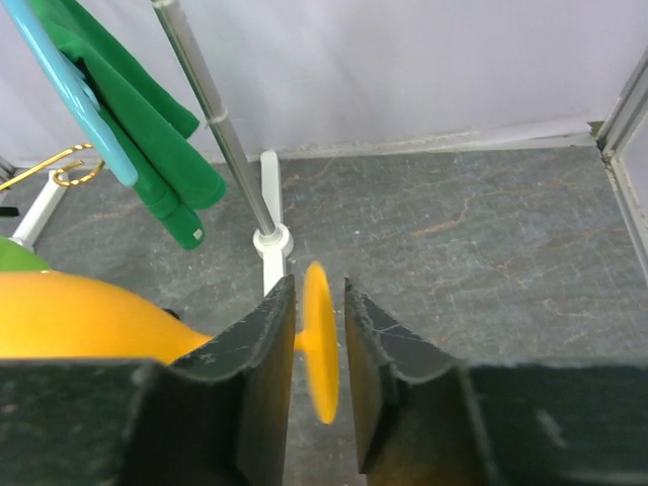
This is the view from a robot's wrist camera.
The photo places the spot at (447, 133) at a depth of 66.2 centimeters.
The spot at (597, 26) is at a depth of 50.5 centimeters.
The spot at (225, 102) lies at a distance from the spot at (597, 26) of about 52.8 centimeters.
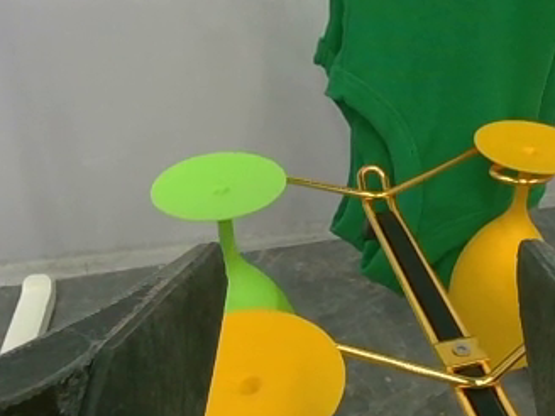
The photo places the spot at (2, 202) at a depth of 75.1 centimeters.
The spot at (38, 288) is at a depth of 74.3 centimeters.
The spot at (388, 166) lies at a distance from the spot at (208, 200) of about 19.7 centimeters.
